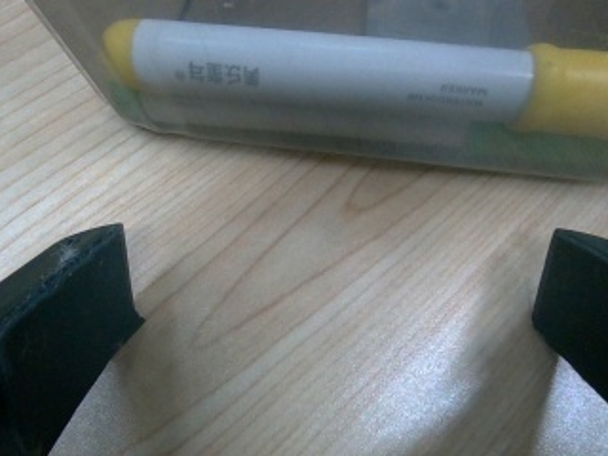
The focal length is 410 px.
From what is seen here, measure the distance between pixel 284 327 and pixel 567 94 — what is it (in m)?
0.078

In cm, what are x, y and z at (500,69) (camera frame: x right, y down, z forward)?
(3.9, -3.1, 8.2)

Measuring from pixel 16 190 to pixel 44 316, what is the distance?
6.7cm

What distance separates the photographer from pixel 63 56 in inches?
5.08

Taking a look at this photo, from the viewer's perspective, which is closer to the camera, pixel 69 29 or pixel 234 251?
pixel 69 29

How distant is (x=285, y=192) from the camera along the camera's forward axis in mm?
112

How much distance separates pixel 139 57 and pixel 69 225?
0.047 metres

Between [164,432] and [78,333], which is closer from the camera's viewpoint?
[78,333]

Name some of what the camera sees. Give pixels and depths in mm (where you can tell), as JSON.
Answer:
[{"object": "clear box", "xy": [367, 143]}, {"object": "yellow marker", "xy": [348, 76], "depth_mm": 86}]

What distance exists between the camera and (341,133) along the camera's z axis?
0.336 feet

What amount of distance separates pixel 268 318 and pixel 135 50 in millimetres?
67

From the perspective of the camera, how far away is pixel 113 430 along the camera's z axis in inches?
3.41

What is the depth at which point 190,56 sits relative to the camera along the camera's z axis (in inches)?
3.45

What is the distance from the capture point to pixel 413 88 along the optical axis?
0.281ft

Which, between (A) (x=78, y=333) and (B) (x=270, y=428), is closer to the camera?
(A) (x=78, y=333)

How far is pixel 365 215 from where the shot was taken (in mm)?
110

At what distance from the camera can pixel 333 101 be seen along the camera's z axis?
92 mm

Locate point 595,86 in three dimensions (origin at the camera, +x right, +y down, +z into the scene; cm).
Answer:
(5.7, -2.8, 8.2)
